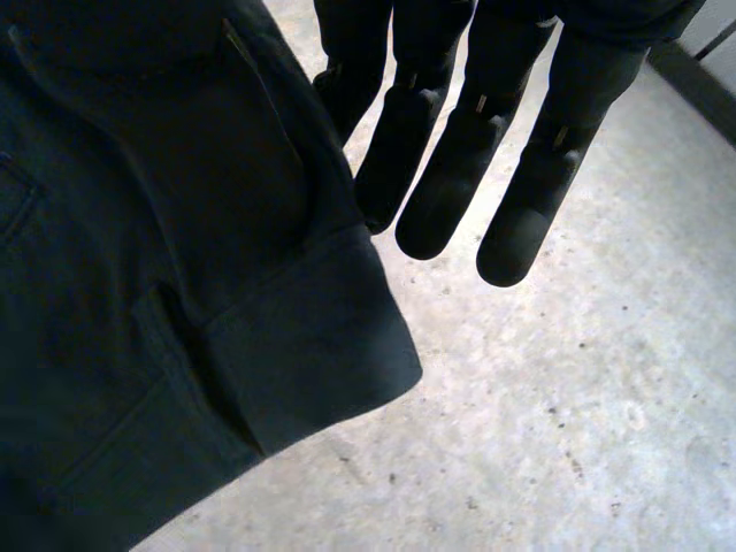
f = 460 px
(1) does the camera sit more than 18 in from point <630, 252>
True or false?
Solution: True.
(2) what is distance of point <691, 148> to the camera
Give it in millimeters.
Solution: Approximately 1061 mm.
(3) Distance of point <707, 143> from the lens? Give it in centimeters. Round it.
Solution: Approximately 110 cm.
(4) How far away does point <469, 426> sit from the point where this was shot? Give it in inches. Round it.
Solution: Approximately 24 in.
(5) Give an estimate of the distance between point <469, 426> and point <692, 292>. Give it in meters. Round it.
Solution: Approximately 0.57 m.
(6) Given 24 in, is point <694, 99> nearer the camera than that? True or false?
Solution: False.
